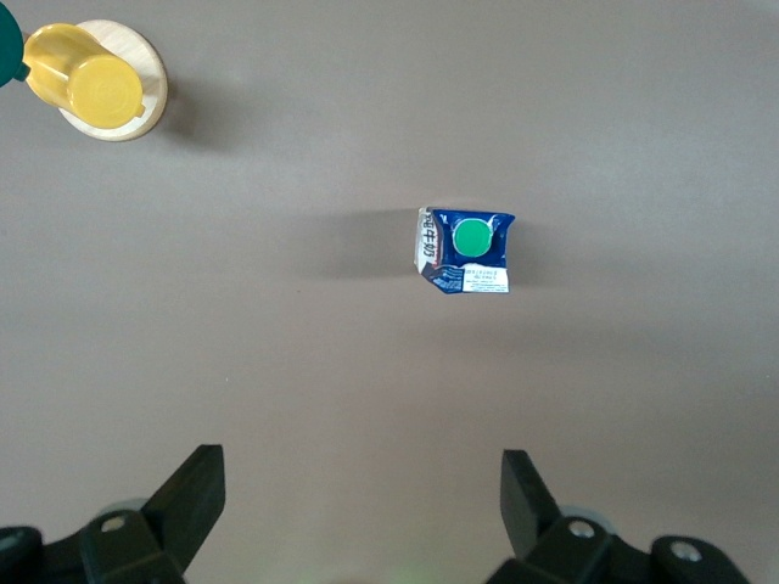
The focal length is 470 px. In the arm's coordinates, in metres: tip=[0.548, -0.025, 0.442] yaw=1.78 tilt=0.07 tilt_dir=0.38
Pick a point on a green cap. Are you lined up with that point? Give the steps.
Green cap: pixel (471, 236)
Going straight down, the gripper lands at: (380, 290)
Offset right in the picture ≈ 0.080 m
Offset up in the picture ≈ 0.073 m
Picture right, in the arm's axes = (cos(yaw), sin(yaw)) = (cos(1.78), sin(1.78)) = (-0.208, 0.978)
Picture up, in the arm's axes = (-sin(yaw), cos(yaw)) = (-0.978, -0.208)
Move = offset right × picture right + offset up × picture up = 0.080 × (-0.208, 0.978) + 0.073 × (-0.978, -0.208) = (-0.088, 0.063) m
New position = tip + move = (0.548, -0.025) + (-0.088, 0.063) = (0.460, 0.038) m
Distance to move = √((-0.088)² + 0.063²) = 0.108 m
Lined up (within 0.02 m)? 0.108 ≥ 0.02, so no
